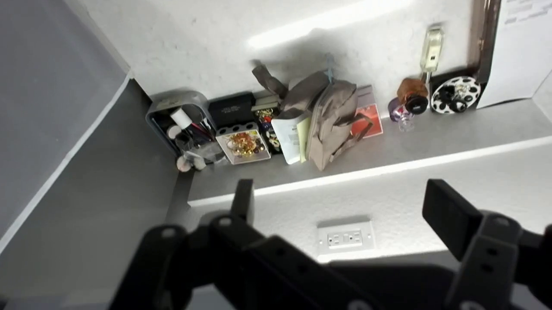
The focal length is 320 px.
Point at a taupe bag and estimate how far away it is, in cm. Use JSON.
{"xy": [332, 139], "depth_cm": 69.5}
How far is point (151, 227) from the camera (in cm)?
70.1
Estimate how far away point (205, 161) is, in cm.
91.0
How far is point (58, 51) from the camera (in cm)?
52.5
